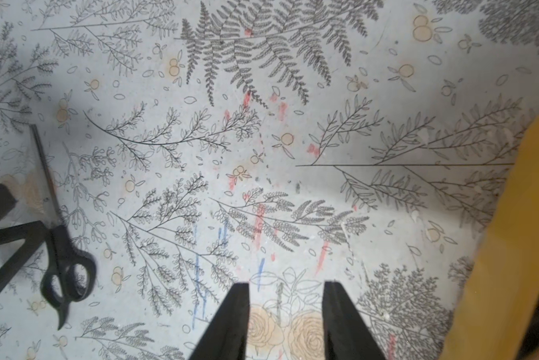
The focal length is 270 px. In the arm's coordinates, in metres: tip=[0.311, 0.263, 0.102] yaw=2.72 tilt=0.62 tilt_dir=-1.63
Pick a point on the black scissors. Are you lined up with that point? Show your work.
Black scissors: pixel (66, 257)
Where the gripper would land, going straight down: (318, 240)
Offset right in the image ≈ -0.206 m
Offset up in the image ≈ -0.024 m
Image right, in the arm's axes = (cos(yaw), sin(yaw)) = (cos(2.72), sin(2.72)) = (-0.912, 0.409)
Image up, in the arm's axes = (-sin(yaw), cos(yaw)) = (-0.409, -0.912)
Move = offset right * image right + offset up * image up = -0.206 * (-0.912, 0.409) + (-0.024) * (-0.409, -0.912) = (0.198, -0.062) m
New position = tip + move = (0.311, 0.263) + (0.198, -0.062) = (0.509, 0.201) m
Length of the move = sqrt(0.198^2 + (-0.062)^2) = 0.207 m
Lined up (within 0.02 m)? 0.207 >= 0.02, so no
